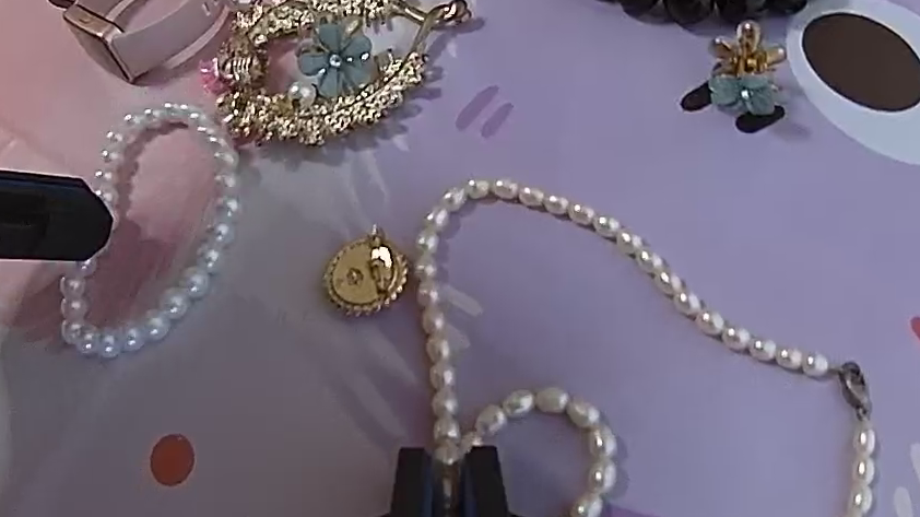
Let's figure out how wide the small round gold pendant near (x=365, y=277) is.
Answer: about 1.9 centimetres
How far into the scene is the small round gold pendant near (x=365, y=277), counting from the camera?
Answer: about 15.1 centimetres
